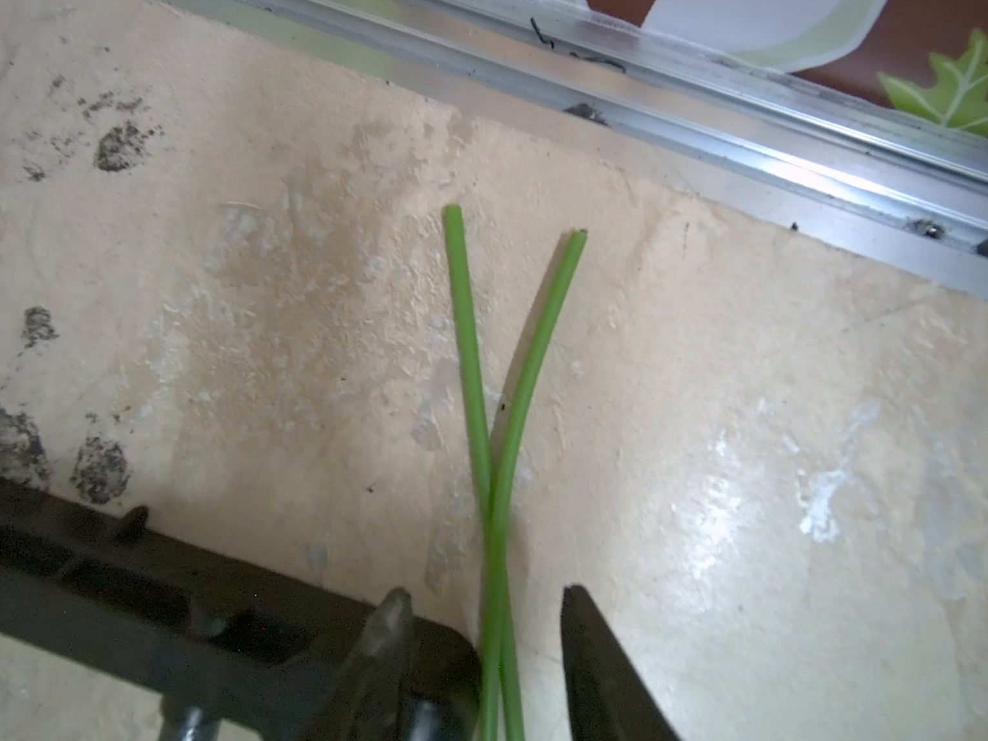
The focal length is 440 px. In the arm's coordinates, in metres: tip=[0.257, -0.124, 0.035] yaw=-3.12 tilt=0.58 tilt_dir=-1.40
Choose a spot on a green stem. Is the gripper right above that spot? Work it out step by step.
Green stem: pixel (501, 482)
Where the gripper would land: (495, 573)
Gap right in the picture ≈ 0.001 m
Gap up in the picture ≈ 0.023 m
Picture right, in the arm's axes = (cos(yaw), sin(yaw)) = (cos(-3.12), sin(-3.12)) = (-1.000, -0.022)
Picture up, in the arm's axes = (-sin(yaw), cos(yaw)) = (0.022, -1.000)
Move = gap right × picture right + gap up × picture up = 0.001 × (-1.000, -0.022) + 0.023 × (0.022, -1.000) = (0.000, -0.023) m
New position = tip + move = (0.257, -0.124) + (0.000, -0.023) = (0.257, -0.147) m
Distance to move = √(0.000² + (-0.023)²) = 0.023 m
Lined up (within 0.02 m)? 0.023 ≥ 0.02, so no
